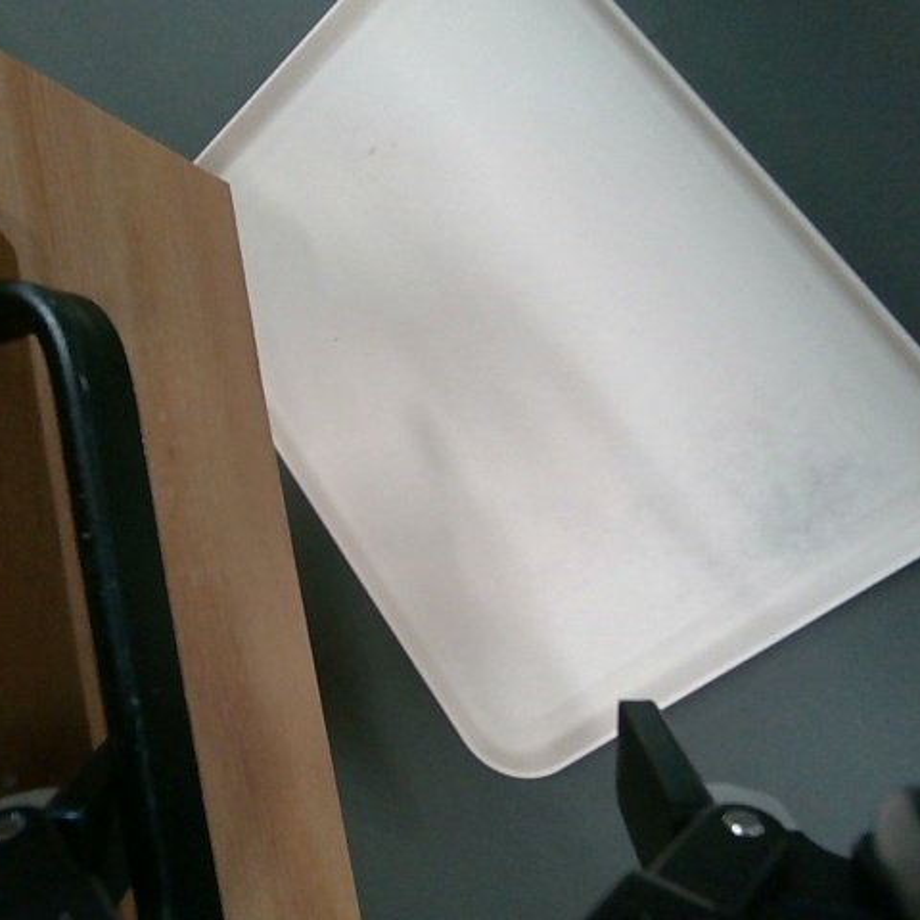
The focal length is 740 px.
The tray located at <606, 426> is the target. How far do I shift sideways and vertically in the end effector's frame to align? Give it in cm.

Right: 8.9 cm and up: 4.4 cm.

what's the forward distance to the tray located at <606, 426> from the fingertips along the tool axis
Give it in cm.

About 20.6 cm.

